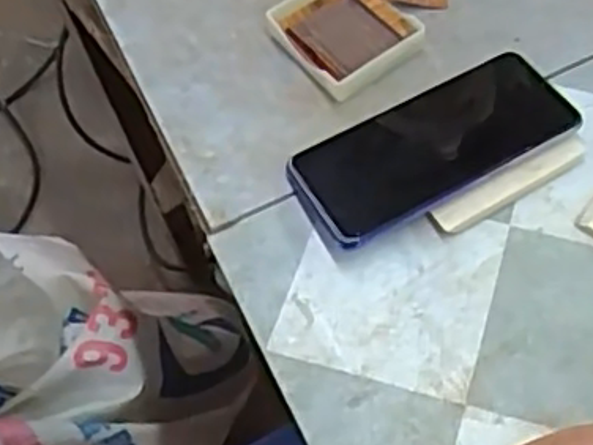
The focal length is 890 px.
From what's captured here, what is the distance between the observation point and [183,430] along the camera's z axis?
97.3cm

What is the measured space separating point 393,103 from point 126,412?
20.49 inches

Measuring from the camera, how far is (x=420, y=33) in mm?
535

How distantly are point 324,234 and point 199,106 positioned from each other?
4.66 inches

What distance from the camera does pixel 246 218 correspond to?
19.93 inches

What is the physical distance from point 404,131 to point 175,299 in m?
0.644

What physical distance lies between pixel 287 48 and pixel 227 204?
0.114m

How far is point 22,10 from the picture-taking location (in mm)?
1568

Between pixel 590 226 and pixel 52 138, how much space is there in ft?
3.472

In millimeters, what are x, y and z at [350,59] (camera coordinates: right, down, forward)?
(34, -100, 540)

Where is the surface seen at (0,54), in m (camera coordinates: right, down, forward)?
(-0.494, -0.289, 1.582)

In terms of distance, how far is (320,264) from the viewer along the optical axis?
487 mm

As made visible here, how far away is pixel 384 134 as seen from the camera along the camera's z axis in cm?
51.7

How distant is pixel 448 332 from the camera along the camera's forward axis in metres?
0.465

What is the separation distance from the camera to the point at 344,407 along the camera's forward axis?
449mm

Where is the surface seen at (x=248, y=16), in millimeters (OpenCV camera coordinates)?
(-30, -134, 579)

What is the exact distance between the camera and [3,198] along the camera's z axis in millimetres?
1398
